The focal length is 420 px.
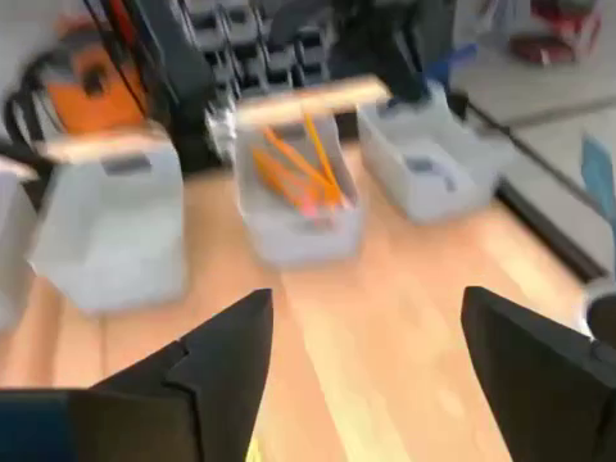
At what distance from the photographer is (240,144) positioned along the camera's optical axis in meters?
0.54

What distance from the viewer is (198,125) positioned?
586mm

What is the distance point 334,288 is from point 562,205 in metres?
1.64

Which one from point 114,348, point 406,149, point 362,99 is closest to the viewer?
point 114,348

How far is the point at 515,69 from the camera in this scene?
8.631ft

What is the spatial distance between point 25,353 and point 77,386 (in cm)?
7.8

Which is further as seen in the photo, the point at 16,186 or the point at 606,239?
the point at 606,239

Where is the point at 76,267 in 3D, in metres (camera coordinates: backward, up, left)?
(-0.391, -0.034, 0.214)

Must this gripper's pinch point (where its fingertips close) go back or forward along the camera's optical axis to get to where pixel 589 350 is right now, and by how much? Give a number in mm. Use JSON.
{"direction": "back", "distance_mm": 42}

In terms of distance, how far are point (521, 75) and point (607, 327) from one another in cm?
274.8

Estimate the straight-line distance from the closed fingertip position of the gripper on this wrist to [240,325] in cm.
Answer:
3.9

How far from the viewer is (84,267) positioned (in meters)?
0.39

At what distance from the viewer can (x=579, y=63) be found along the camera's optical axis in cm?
263.9

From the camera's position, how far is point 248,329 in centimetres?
8.3

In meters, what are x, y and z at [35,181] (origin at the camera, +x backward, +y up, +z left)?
(-0.563, 0.066, 0.361)

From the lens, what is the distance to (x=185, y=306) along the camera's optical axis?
0.45m

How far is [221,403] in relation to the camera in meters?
0.07

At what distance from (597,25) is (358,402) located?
325.8 cm

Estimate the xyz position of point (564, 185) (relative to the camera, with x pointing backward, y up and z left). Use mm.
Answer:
(-1797, 204, -1146)

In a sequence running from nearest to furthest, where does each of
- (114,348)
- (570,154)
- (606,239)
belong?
(114,348)
(606,239)
(570,154)

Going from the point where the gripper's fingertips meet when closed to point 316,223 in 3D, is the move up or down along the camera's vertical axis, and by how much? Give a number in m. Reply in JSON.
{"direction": "up", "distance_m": 0.026}

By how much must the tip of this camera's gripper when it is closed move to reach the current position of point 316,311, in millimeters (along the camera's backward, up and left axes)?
(-322, -64, 6)

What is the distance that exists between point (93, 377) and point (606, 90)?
116.06 inches

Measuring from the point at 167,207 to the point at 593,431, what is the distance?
56.1 centimetres

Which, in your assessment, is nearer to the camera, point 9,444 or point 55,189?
point 9,444

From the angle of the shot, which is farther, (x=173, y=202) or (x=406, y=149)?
(x=406, y=149)

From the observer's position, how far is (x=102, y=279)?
407 mm
